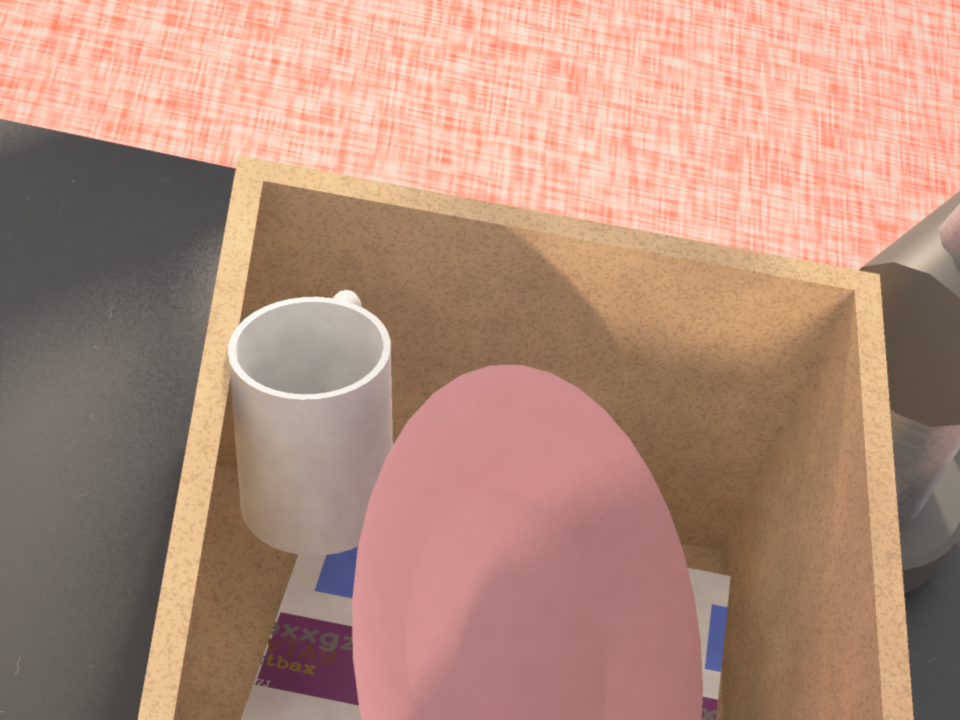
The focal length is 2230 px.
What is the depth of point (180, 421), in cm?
117.5
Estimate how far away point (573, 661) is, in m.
0.956
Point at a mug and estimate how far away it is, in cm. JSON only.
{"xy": [310, 437], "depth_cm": 91.5}
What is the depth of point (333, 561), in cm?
108.6
